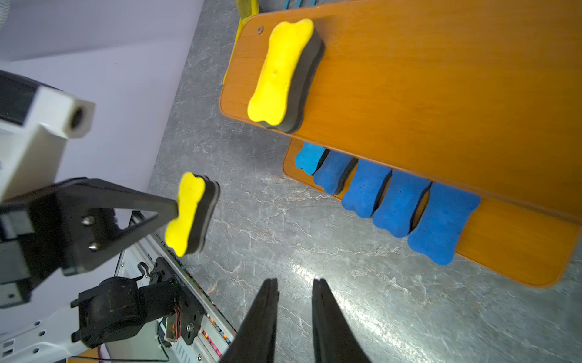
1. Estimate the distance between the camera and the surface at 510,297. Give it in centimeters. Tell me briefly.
Looks like 18.0cm.
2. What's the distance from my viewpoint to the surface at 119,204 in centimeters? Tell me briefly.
The surface at 119,204 sits about 17.2cm away.
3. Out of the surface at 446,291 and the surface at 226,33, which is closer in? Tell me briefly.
The surface at 446,291 is closest.
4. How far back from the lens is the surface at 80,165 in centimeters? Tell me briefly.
Close to 48.9cm.
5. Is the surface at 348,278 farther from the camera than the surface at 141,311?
No.
